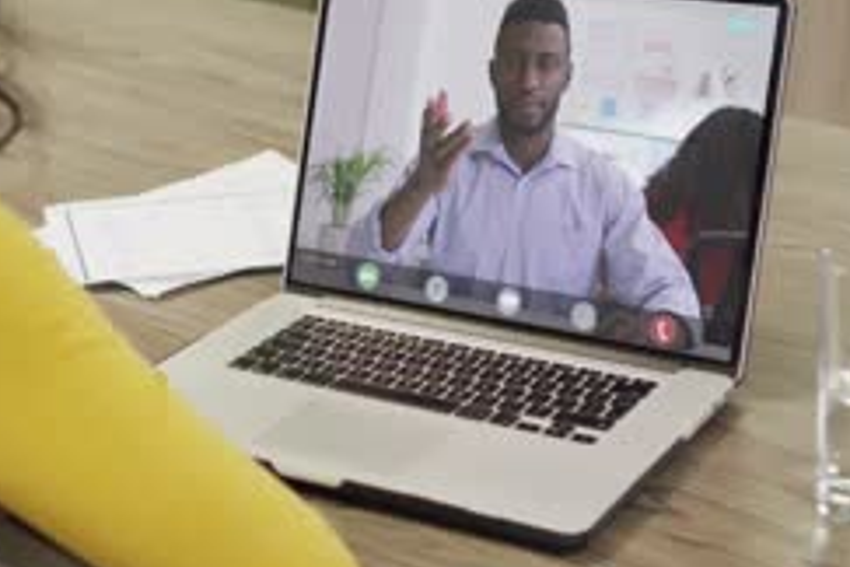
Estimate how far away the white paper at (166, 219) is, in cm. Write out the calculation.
Opposite edges: (38, 236), (296, 170)
Physical span ≈ 20.6 cm
Apparent span = √((296 − 38)² + (236 − 170)²) = 266 px
Focal length ≈ 2070 px
Depth = focal length × physical span / apparent span = 2070 × 20.6 / 266 = 160.3 cm
